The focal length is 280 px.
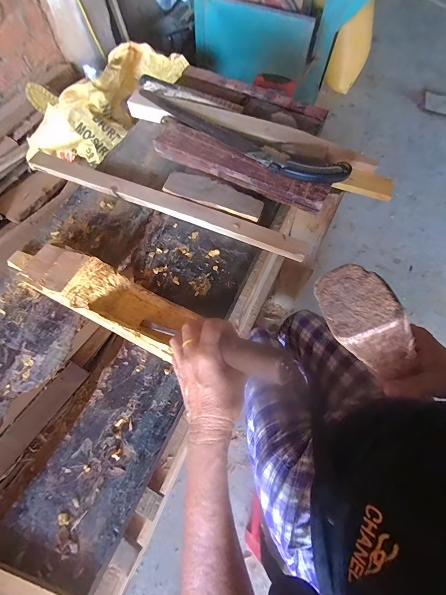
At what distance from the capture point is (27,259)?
0.500m

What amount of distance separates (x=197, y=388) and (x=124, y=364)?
19.0cm

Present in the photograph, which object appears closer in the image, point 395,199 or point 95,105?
point 95,105

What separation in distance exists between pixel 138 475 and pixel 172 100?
2.418 feet

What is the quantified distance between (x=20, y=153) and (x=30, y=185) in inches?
6.65

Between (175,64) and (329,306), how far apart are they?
5.083ft

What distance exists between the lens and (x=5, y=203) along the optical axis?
1114mm

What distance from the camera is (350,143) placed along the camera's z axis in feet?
5.856

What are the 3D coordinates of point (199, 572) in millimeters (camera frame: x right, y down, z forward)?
(-21, 242, 250)

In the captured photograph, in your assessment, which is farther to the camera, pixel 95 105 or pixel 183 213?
pixel 95 105

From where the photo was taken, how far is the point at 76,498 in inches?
14.68

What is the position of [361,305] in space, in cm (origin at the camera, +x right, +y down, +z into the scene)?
(7.9, 0.4, 16.3)

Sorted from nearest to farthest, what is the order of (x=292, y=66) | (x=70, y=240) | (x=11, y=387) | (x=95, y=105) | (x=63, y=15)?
(x=11, y=387) < (x=70, y=240) < (x=95, y=105) < (x=63, y=15) < (x=292, y=66)

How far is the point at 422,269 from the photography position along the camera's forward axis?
1.332 m

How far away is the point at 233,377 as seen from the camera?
0.997ft

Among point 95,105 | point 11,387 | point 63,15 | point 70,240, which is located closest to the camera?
point 11,387

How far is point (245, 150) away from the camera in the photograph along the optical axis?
576 millimetres

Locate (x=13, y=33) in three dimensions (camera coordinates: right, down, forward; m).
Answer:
(-0.877, -1.104, 1.188)

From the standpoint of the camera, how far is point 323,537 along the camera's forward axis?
1.058 ft

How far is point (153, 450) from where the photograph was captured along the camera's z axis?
397 millimetres

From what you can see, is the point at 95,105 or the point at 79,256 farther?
the point at 95,105

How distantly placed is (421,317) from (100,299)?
135.2 centimetres

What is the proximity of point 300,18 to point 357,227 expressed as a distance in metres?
0.972
